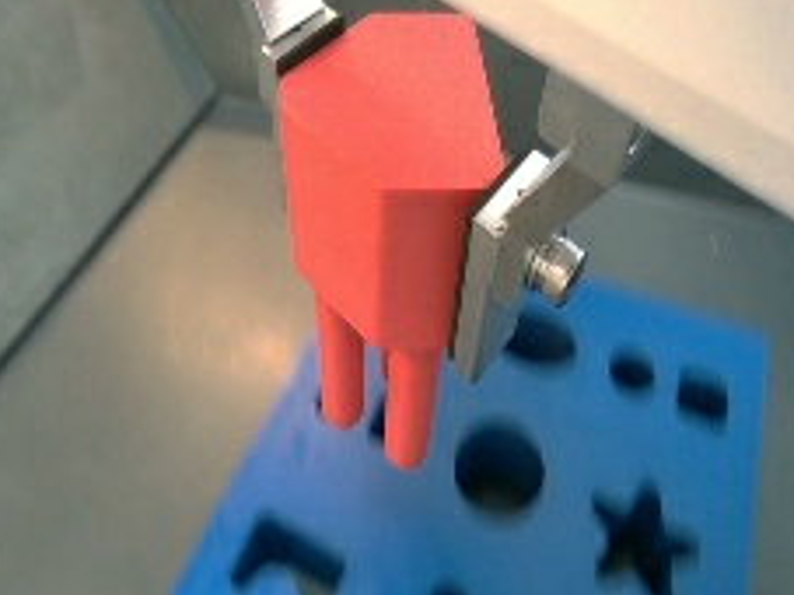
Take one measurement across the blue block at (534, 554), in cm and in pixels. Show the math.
True size ≈ 24.0 cm
Endpoints: (212, 526), (745, 573)
Size in the image = √((745 − 212)² + (573 − 526)²) = 535 px
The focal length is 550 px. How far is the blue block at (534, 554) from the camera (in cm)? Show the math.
Depth = focal length × true size ÷ size in the image = 550 × 24.0 ÷ 535 = 24.7 cm
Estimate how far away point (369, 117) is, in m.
0.12
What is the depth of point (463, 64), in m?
0.14
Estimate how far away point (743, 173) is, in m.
0.06
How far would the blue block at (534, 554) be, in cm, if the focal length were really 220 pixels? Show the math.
Depth = focal length × true size ÷ size in the image = 220 × 24.0 ÷ 535 = 9.9 cm
